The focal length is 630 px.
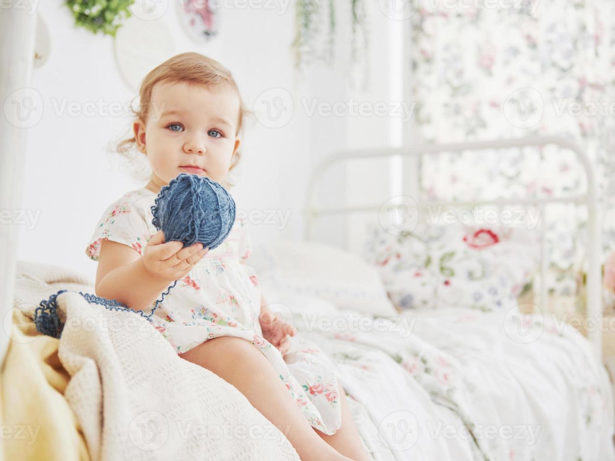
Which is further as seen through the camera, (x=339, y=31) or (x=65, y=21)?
(x=339, y=31)

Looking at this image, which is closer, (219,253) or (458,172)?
(219,253)

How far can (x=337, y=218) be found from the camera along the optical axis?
9.32 feet

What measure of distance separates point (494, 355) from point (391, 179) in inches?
62.4

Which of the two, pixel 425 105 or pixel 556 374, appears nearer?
pixel 556 374

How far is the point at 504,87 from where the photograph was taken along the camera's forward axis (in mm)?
2686

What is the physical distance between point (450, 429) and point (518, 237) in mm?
1285

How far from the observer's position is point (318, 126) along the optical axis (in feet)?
9.39

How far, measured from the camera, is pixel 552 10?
2603 millimetres

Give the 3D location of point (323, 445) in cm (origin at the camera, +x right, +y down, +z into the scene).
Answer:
(2, 25, 72)

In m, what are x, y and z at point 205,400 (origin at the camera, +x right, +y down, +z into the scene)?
(-0.10, 0.17, 0.63)

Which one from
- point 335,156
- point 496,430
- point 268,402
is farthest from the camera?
point 335,156

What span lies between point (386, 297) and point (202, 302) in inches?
49.2

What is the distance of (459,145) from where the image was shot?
2.34 metres

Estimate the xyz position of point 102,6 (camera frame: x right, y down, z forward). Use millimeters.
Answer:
(-585, -638, 1789)

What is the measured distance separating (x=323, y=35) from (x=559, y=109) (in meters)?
1.06

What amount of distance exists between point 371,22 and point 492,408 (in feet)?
6.81

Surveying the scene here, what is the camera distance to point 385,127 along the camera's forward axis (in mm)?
2925

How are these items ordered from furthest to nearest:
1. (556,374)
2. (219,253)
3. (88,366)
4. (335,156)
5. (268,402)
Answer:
(335,156), (556,374), (219,253), (268,402), (88,366)

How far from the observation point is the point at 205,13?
2280mm

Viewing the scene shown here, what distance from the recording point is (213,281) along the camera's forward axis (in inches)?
36.1

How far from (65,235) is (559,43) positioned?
2.07m

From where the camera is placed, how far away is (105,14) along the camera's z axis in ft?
5.89
